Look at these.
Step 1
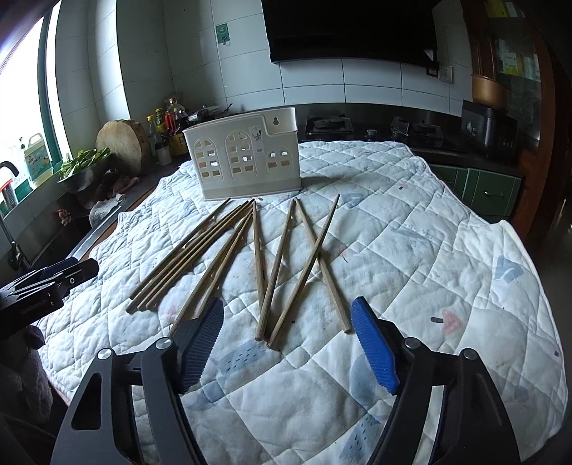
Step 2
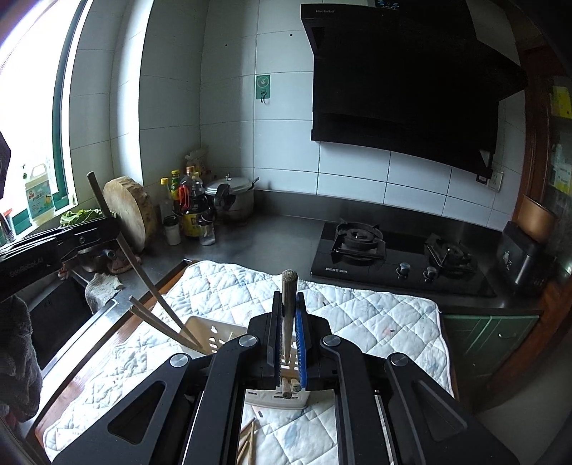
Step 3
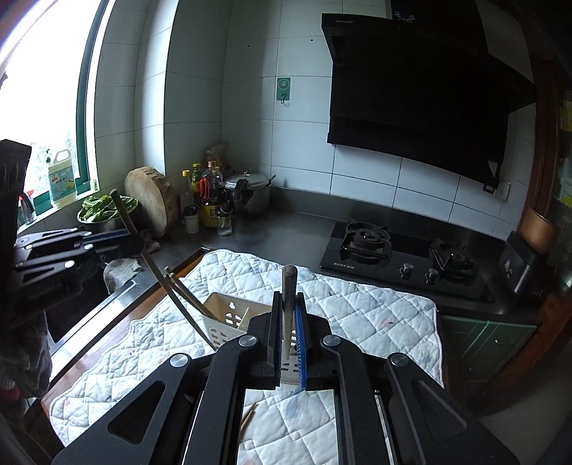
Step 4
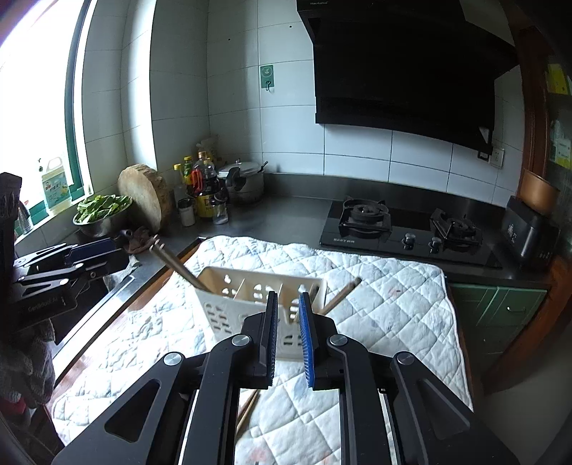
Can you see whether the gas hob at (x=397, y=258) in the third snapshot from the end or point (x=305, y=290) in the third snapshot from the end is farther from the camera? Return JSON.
{"value": "gas hob at (x=397, y=258) in the third snapshot from the end"}
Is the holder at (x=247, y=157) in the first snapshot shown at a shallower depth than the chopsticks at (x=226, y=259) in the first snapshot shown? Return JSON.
{"value": false}
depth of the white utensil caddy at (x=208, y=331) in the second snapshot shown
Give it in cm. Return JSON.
{"value_cm": 30.3}
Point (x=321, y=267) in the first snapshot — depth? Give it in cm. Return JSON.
{"value_cm": 22.8}
